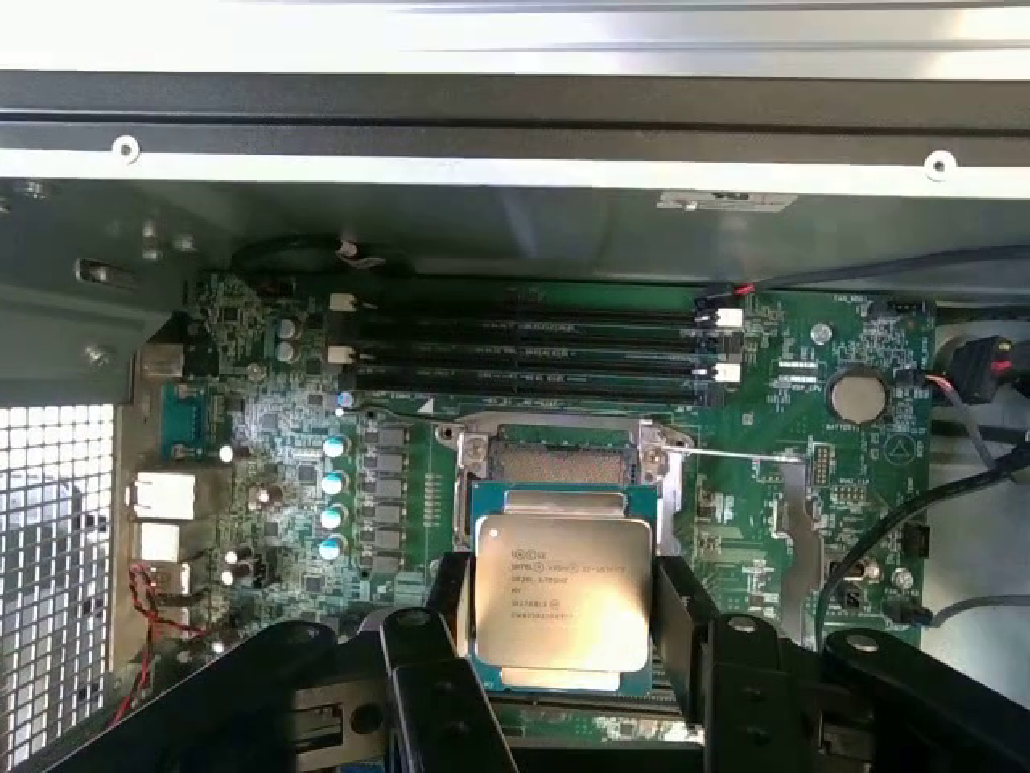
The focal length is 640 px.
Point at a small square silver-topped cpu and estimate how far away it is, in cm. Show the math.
Position in the image: (564, 583)
Endpoints: (561, 668), (565, 517)
Apparent size = √((565 - 561)² + (668 - 517)²) = 151 px
Physical size ≈ 3.4 cm
Distance = focal length · physical size / apparent size = 640 · 3.4 / 151 = 14.4 cm
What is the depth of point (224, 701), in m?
0.083
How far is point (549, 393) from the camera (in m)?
0.257
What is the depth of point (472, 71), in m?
0.105
